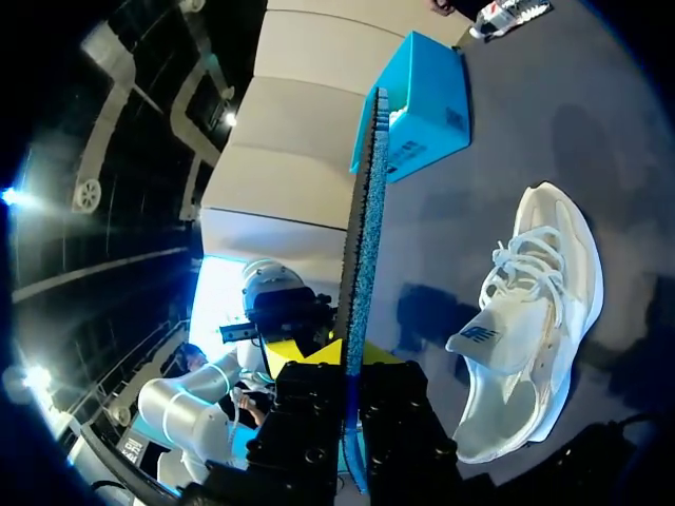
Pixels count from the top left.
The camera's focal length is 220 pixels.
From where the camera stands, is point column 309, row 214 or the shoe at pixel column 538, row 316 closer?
The shoe at pixel column 538, row 316
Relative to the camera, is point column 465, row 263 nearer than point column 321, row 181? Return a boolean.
True
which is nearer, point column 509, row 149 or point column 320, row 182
Point column 509, row 149
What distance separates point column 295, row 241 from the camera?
Roughly 182 centimetres
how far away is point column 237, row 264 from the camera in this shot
Roughly 173 centimetres
